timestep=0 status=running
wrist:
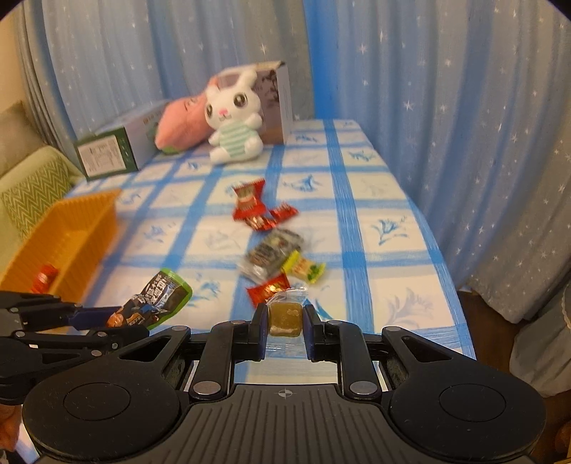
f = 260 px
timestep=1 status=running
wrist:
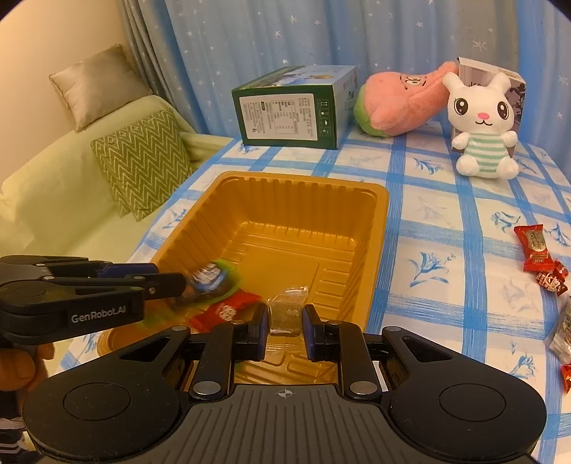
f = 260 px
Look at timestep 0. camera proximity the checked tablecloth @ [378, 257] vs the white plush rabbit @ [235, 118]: the checked tablecloth
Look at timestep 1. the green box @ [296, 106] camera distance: 43.6 cm
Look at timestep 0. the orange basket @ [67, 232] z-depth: 42.6 cm
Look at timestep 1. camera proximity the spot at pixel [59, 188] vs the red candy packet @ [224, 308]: the red candy packet @ [224, 308]
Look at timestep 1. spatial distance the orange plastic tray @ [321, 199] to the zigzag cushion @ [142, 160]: 96.7 cm
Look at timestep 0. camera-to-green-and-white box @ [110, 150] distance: 53.5 cm
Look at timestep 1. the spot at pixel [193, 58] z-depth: 94.5 cm
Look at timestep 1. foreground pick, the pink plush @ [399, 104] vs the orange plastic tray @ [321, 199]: the orange plastic tray
